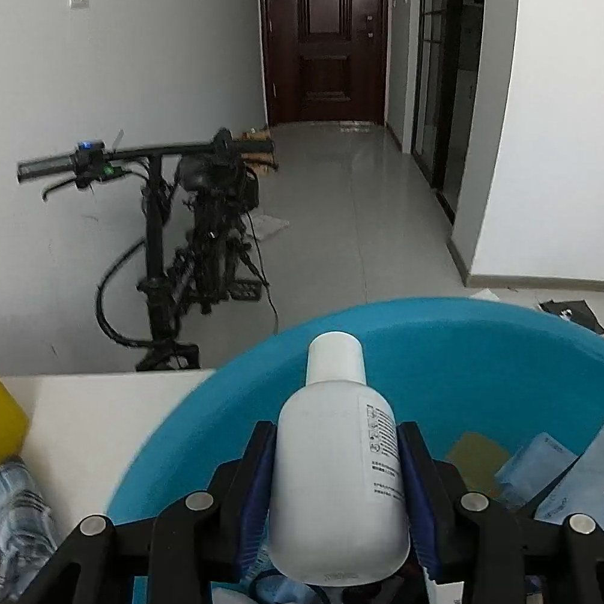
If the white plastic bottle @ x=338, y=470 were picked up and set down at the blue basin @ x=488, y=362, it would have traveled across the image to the right.
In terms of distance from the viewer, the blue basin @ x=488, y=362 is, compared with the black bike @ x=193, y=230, closer.
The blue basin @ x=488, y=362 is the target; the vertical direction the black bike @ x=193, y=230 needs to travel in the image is down.
